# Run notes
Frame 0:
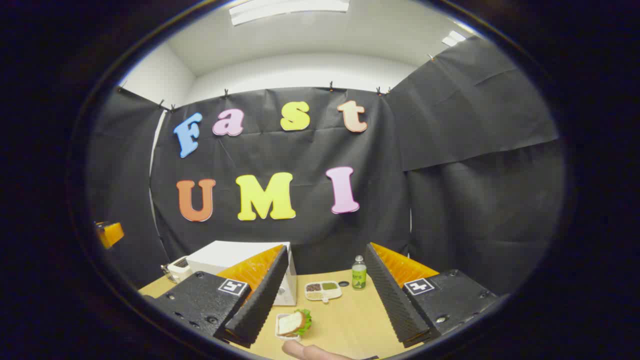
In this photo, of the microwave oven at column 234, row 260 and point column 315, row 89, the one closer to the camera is the microwave oven at column 234, row 260.
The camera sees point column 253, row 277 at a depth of 8.4 cm.
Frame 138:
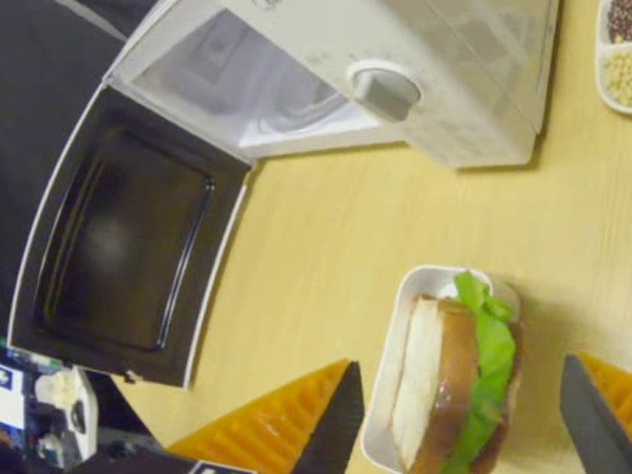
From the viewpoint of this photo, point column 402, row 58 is 20.5 cm away.
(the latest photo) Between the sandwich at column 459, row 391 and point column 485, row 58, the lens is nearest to the sandwich at column 459, row 391.
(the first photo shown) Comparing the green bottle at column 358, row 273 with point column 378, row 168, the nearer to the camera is the green bottle at column 358, row 273.
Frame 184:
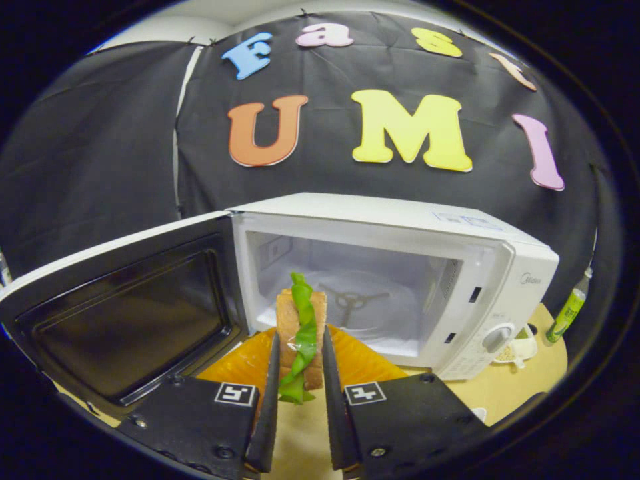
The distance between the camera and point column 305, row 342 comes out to 10.9 cm.
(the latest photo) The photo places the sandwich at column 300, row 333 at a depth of 11.3 cm.
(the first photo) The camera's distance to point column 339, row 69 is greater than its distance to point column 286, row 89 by 18.9 cm.
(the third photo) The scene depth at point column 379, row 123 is 50.9 cm.
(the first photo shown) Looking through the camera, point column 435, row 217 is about 72.1 cm away.
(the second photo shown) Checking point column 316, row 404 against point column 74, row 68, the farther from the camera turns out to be point column 74, row 68.
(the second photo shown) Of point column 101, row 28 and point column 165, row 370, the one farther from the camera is point column 101, row 28.
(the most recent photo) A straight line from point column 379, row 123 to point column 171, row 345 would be 70.7 cm long.
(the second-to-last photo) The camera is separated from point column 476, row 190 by 32.3 cm.
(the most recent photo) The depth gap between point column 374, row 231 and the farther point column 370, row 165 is 34.6 cm.
